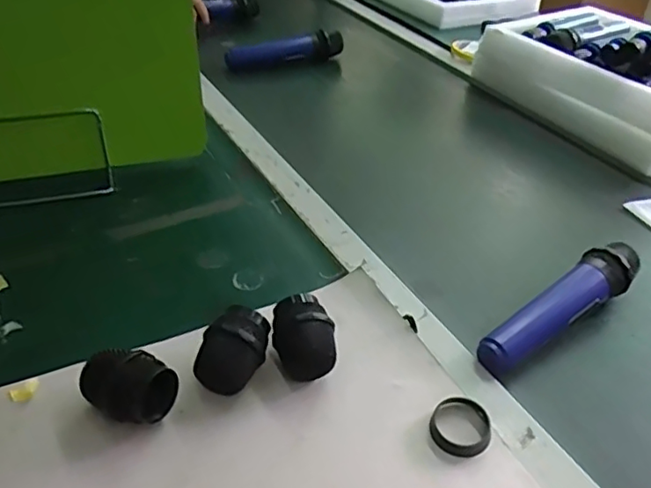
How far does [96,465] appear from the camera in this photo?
1.314 feet

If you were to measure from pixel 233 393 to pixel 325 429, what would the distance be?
0.07 metres

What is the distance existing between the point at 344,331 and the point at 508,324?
0.14 meters

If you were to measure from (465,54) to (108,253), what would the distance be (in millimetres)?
745

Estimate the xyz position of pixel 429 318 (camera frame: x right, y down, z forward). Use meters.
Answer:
(0.093, 0.066, 0.522)

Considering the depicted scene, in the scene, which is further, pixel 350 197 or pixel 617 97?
pixel 350 197

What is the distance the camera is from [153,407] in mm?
412

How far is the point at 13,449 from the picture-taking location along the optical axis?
16.01 inches

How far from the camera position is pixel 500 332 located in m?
0.48

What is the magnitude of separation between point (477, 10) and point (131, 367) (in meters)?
1.07

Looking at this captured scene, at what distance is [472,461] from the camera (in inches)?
16.10

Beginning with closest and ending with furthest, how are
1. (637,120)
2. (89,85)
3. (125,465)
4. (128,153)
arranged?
(125,465) → (89,85) → (637,120) → (128,153)

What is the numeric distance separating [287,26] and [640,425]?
989 mm

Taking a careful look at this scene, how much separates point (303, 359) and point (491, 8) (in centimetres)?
103.7

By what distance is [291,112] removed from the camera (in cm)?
105.4

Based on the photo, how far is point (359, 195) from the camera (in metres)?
1.16

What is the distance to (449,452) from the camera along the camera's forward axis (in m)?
0.41

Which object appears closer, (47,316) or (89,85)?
(47,316)

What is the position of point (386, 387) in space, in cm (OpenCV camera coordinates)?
(4.7, 10.9, 44.9)

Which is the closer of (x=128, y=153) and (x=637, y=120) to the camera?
(x=637, y=120)

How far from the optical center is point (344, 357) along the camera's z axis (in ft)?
1.54

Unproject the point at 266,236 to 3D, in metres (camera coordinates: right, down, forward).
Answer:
(-0.059, -0.008, 0.597)

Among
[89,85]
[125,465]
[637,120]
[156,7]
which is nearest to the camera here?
[125,465]
